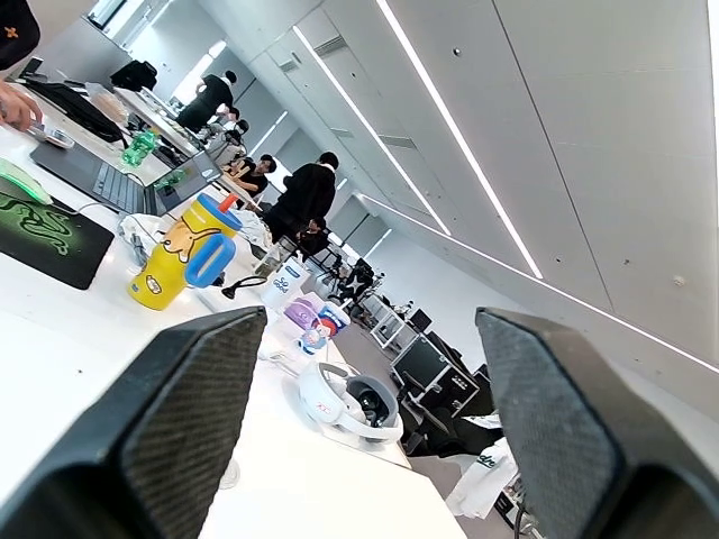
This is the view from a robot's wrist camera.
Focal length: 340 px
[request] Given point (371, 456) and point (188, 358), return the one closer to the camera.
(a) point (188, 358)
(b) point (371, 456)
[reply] a
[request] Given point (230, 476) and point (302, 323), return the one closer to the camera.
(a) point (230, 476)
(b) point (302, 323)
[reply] a
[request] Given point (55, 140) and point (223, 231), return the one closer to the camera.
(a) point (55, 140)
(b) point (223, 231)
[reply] b
